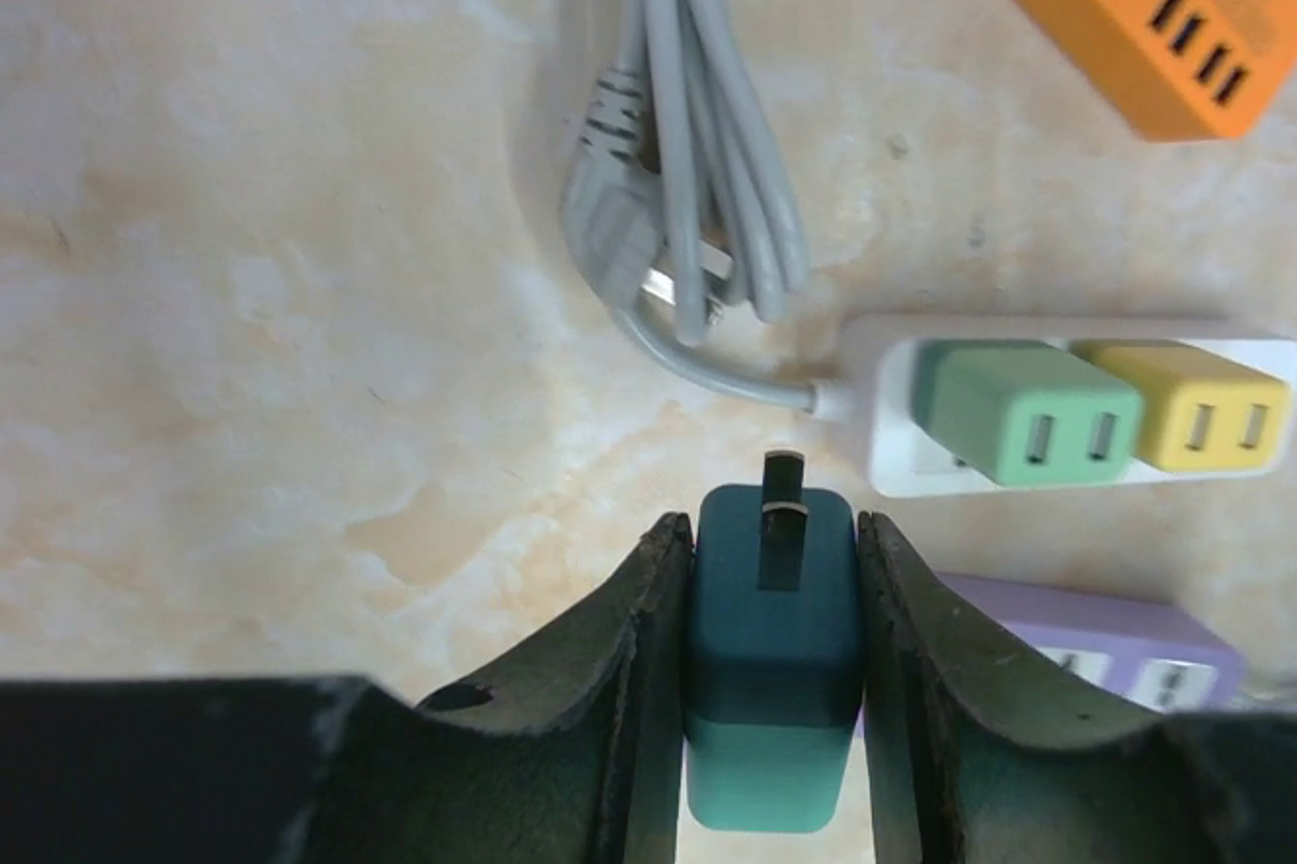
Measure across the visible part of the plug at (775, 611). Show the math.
Real span ≈ 6.2 cm
Endpoints: (769, 831), (780, 453)
Apparent span = √((780 − 769)² + (831 − 453)²) = 378 px
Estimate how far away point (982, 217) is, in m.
0.259
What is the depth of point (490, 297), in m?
0.224
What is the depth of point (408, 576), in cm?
24.2
